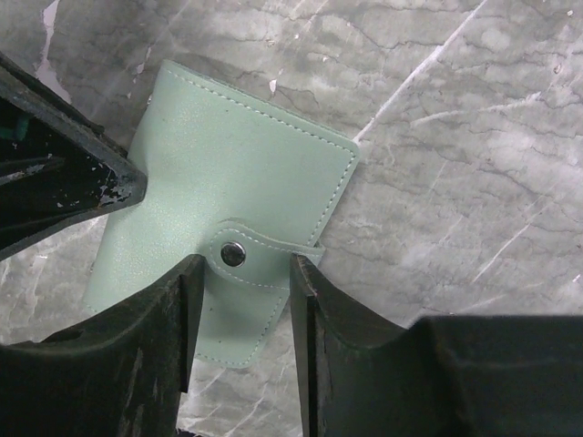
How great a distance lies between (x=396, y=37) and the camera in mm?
144

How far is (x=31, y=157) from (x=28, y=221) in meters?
0.021

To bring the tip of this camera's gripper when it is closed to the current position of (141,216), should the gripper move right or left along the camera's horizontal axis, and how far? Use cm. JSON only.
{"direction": "left", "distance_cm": 3.9}

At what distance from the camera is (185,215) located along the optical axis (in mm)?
145

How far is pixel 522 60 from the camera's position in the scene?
0.148m

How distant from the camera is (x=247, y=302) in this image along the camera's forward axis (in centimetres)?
15.8

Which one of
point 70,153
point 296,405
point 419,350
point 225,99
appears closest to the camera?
point 419,350

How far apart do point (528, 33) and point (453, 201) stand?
0.211 feet

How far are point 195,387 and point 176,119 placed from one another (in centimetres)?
12.2

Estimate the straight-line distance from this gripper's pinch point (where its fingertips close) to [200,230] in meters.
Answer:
0.022

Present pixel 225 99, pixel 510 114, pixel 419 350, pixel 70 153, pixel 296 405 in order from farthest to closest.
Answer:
pixel 296 405, pixel 510 114, pixel 225 99, pixel 70 153, pixel 419 350

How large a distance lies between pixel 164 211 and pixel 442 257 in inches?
4.45

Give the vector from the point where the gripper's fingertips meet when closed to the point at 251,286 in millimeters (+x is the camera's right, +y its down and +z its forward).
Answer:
(2, 9, 6)

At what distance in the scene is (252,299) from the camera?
15.8cm

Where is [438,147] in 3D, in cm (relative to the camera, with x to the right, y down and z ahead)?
(5.6, -2.7, 15.5)

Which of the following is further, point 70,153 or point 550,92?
point 550,92

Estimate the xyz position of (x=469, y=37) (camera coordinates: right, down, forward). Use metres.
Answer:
(0.063, -0.065, 0.145)

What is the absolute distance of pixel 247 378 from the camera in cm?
18.0

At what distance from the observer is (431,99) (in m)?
0.150

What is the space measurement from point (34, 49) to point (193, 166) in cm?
7.5

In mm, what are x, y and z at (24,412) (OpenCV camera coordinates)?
(-30, 22, 41)

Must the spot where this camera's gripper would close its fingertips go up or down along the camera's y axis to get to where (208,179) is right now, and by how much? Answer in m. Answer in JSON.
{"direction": "up", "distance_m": 0.032}

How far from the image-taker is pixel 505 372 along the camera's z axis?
0.106ft

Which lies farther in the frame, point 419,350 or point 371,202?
point 371,202

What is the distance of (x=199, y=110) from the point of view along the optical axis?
133 millimetres

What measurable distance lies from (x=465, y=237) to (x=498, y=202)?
0.018 m

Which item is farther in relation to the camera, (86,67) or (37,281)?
(37,281)
